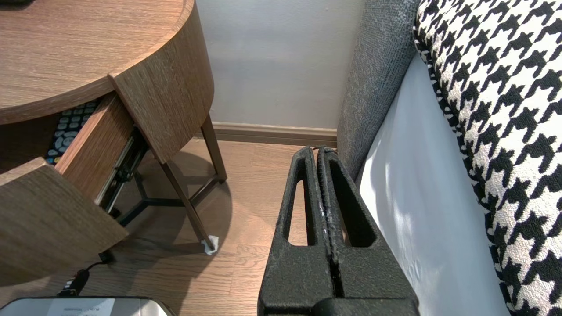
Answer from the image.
In this image, which is closer: the spot at (263, 183) or the spot at (126, 260)? Tell me briefly.
Answer:
Pretty sure it's the spot at (126, 260).
In this image, which is closer: the spot at (92, 30) or the spot at (209, 236)? Tell me briefly.
Answer:
Pretty sure it's the spot at (92, 30).
In this image, which is closer: the spot at (180, 271) or the spot at (232, 172)? Tell me briefly.
Answer:
Pretty sure it's the spot at (180, 271).
What's the depth of the spot at (301, 120) in this frame? Tell me briefly.
Answer:
I'd estimate 84.7 cm.
Can you measure the spot at (301, 120) to the spot at (209, 236)? Tell me briefly.
Answer:
Roughly 46.1 cm.
Report the point-to-point distance between the spot at (263, 183) and the spot at (126, 260). Tell me briefly.
Answer:
About 49.0 cm.
